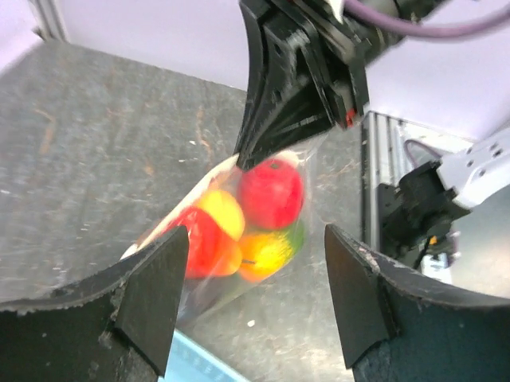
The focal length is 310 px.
From the camera's view, the hand is located, with respect to the red fruit at column 272, row 189, on the left.
In this shot, the vertical image direction of the red fruit at column 272, row 189 with respect to the food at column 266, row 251 is up.
